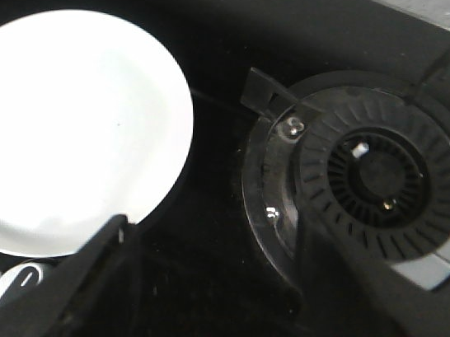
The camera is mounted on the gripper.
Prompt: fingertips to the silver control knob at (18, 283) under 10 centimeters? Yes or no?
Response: no

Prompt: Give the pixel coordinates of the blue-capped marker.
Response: no blue-capped marker visible

